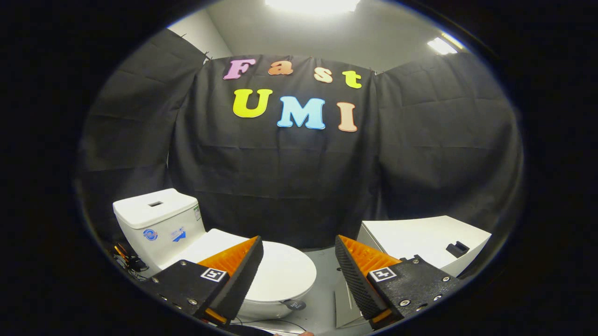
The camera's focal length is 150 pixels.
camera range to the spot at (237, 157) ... 103.5 cm.
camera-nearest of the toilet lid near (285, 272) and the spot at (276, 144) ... The toilet lid near (285, 272).
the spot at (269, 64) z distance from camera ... 109.7 cm.
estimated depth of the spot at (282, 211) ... 110.3 cm.
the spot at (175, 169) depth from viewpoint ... 88.0 cm.
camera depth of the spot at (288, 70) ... 112.1 cm.
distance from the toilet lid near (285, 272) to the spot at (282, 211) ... 75.0 cm.
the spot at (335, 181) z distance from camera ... 117.7 cm.
